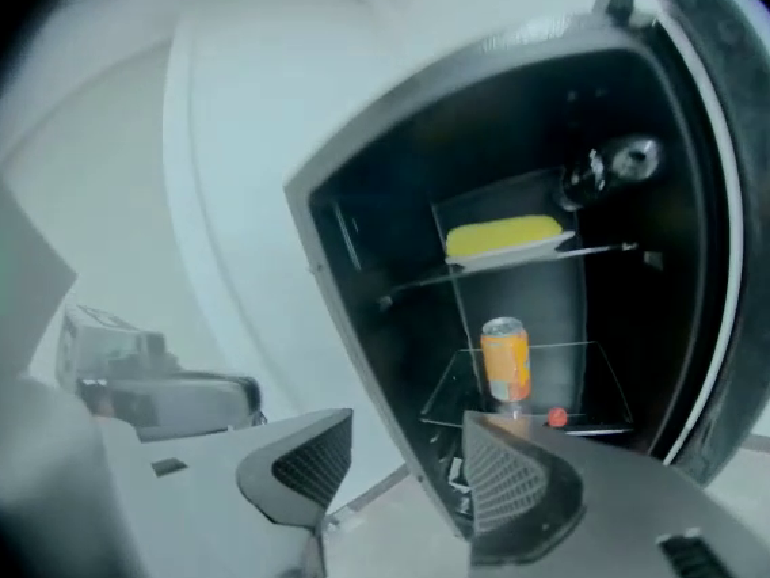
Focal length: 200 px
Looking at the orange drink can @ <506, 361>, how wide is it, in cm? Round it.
In reality, the orange drink can @ <506, 361> is 7 centimeters wide.
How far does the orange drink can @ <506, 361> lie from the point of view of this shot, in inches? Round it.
The distance from the camera to the orange drink can @ <506, 361> is 10 inches.
